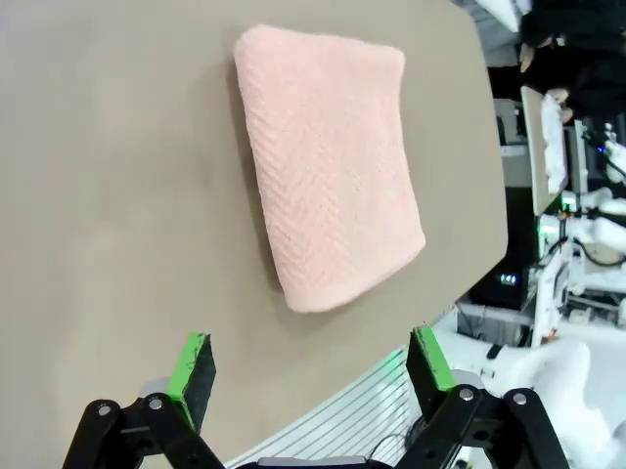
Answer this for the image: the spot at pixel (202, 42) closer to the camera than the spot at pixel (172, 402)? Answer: No.
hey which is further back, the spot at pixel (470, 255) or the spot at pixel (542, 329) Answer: the spot at pixel (542, 329)
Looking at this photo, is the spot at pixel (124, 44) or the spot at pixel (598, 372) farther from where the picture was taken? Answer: The spot at pixel (598, 372) is the more distant one.
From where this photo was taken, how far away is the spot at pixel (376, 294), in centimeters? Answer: Roughly 44.8 cm.
